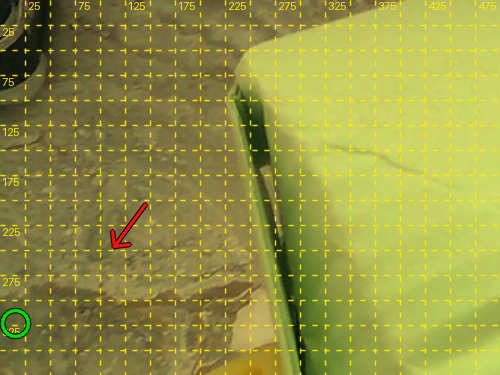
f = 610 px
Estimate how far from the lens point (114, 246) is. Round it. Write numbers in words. nineteen centimetres
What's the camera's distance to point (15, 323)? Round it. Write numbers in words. eighteen centimetres
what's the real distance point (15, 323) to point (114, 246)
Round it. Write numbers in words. three centimetres
